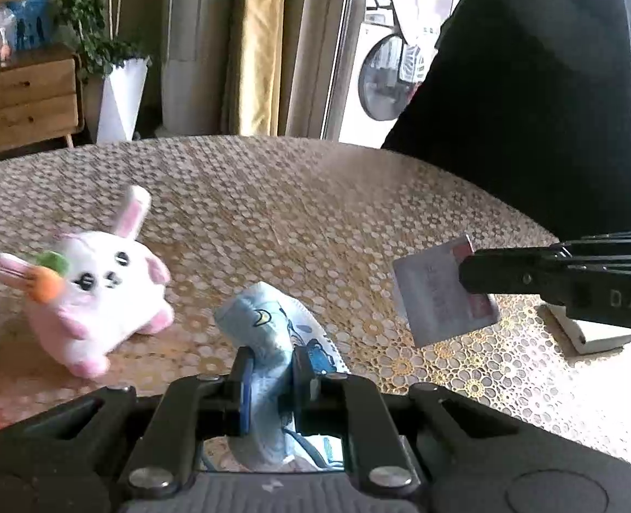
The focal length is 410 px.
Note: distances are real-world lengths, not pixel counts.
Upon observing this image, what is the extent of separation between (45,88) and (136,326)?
1.453 m

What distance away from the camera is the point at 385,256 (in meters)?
0.458

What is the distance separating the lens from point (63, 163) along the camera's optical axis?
507 mm

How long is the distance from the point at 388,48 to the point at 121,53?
3.959 feet

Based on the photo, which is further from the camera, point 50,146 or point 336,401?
point 50,146

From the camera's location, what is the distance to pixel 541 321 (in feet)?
1.353

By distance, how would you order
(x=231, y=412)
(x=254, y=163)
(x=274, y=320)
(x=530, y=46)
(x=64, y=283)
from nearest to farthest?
(x=231, y=412)
(x=274, y=320)
(x=64, y=283)
(x=254, y=163)
(x=530, y=46)

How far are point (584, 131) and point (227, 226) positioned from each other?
0.679 meters

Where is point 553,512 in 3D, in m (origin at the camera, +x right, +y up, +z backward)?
(0.038, -0.038, -0.045)

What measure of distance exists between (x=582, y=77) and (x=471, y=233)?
17.49 inches

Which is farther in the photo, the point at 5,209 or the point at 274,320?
the point at 5,209

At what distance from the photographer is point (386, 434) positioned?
0.075 m

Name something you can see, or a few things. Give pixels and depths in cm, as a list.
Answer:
- blue sock [275, 332]: 13.4 cm

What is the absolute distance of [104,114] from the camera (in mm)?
1455

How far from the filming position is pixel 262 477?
59mm

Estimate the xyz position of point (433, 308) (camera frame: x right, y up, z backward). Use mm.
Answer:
(68, -29, -228)

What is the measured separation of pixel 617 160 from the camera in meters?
0.628

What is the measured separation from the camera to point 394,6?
1616 millimetres
